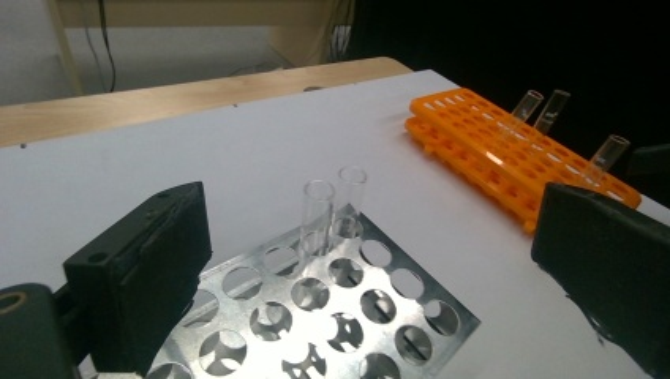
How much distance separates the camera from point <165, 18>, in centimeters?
134.7 centimeters
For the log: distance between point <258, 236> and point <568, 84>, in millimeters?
1046 millimeters
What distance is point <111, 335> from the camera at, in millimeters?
59 millimeters
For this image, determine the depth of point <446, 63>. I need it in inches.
50.1 inches
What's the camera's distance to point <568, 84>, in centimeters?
95.9 centimeters
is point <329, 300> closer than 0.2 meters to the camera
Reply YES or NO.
YES
